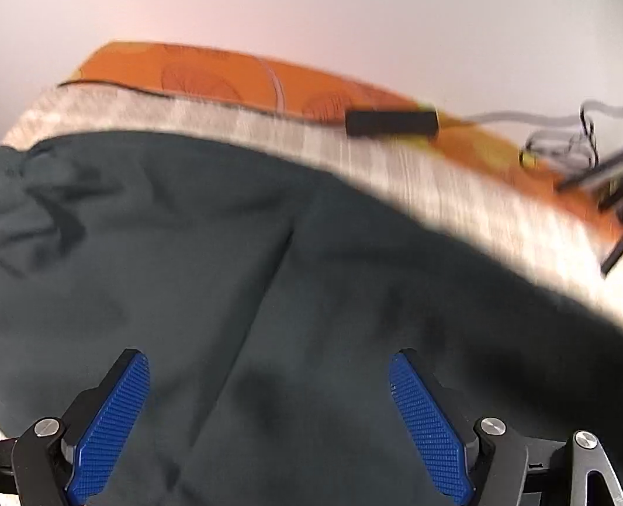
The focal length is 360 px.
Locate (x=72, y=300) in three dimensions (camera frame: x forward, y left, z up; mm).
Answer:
(136, 107, -21)

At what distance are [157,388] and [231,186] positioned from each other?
107 mm

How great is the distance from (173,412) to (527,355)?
194 mm

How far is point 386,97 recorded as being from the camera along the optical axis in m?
0.267

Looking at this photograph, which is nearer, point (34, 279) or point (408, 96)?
point (34, 279)

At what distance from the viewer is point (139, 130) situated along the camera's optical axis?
194mm

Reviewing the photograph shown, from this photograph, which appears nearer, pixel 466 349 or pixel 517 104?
pixel 466 349

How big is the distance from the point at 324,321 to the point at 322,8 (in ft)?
0.696

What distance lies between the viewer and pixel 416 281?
0.612ft

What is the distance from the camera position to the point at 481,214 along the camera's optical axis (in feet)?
0.778

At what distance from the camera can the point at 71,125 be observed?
0.624ft

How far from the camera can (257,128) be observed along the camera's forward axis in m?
0.221

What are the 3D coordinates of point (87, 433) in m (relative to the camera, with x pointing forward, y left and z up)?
(0.059, 0.047, -0.039)

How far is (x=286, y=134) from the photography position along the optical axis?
0.224 meters

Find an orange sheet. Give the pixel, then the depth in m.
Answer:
(276, 78), 0.250 m

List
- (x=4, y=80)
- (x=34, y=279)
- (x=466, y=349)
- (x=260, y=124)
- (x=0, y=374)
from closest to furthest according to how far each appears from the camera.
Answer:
(x=0, y=374), (x=34, y=279), (x=466, y=349), (x=260, y=124), (x=4, y=80)

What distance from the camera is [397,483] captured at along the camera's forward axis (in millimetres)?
130

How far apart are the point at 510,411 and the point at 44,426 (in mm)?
211
